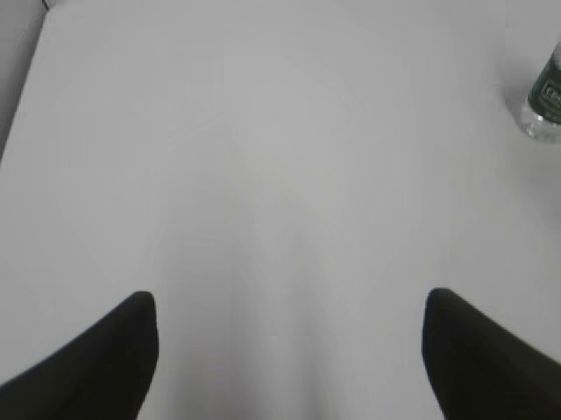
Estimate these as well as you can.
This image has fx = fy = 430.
Relative to the camera, the cestbon bottle at (544, 103) sits at a depth of 37.6 centimetres.
The camera is separated from the surface at (129, 118) by 49.1 centimetres.
The estimated distance from the cestbon bottle at (544, 103) to the surface at (420, 150) is 10.9 centimetres.
Comparing the surface at (20, 292) with the surface at (516, 14), the object at greater depth is the surface at (516, 14).
The estimated depth of the surface at (209, 25) from the camera is 58.3 centimetres.
The surface at (338, 99) and the surface at (20, 292) sit about 36.2 centimetres from each other.
As for the surface at (403, 325) and the surface at (338, 99), the farther away is the surface at (338, 99).
